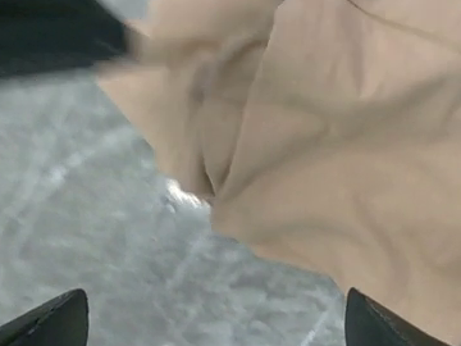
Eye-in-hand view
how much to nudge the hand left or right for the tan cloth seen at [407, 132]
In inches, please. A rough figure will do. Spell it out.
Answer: right four inches
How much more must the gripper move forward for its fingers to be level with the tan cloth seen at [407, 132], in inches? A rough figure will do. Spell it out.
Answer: seven inches
